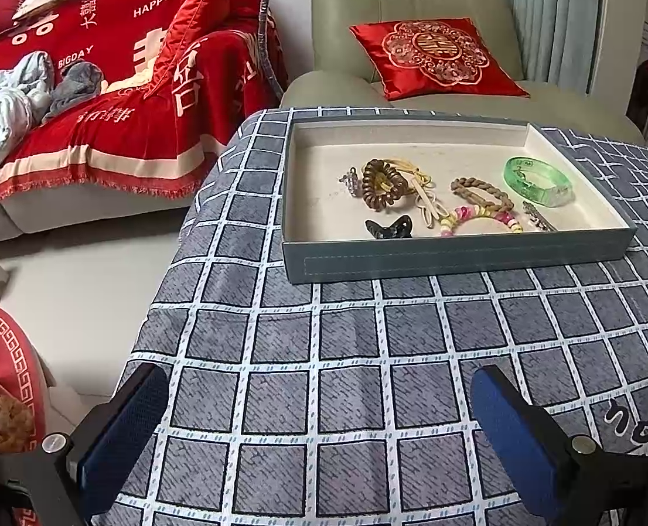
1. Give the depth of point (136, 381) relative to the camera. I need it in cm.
It's roughly 8.6 centimetres from the lens.
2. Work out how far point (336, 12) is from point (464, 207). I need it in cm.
approx 108.3 centimetres
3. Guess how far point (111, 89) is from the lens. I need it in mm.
It's 1109 millimetres away.
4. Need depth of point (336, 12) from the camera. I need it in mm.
Roughly 1005 millimetres from the viewpoint.
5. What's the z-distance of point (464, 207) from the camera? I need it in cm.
Close to 27.5 centimetres.
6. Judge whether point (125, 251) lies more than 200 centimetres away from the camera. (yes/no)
No.
